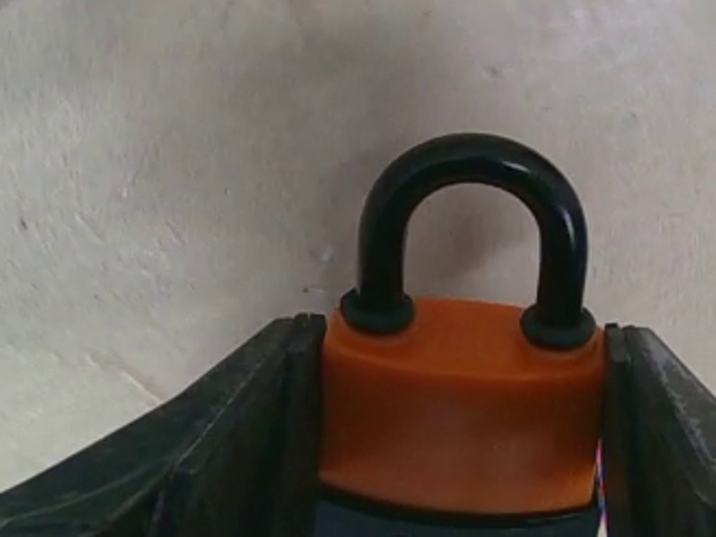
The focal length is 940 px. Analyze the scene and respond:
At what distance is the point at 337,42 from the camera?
0.14 meters

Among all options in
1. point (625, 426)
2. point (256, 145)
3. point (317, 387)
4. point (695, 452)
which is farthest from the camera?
point (256, 145)

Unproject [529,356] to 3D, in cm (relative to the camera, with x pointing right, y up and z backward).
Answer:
(2.4, -1.2, -13.1)

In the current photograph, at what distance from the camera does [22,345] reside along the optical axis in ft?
0.55

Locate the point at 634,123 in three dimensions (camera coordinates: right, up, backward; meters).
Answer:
(0.048, 0.025, -0.157)

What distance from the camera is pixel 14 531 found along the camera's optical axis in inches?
2.94

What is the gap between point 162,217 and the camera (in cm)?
15.7

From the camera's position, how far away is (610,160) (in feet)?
0.53

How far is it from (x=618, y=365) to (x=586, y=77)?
5.5 centimetres

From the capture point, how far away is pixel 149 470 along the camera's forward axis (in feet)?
0.30

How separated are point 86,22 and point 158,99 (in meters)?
0.01

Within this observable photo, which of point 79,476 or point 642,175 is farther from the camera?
point 642,175

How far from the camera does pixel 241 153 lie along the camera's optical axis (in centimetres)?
15.2

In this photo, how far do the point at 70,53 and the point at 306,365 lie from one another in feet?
0.19

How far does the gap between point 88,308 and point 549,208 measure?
82 millimetres

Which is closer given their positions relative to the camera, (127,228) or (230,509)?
(230,509)

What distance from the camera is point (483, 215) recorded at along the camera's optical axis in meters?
0.16
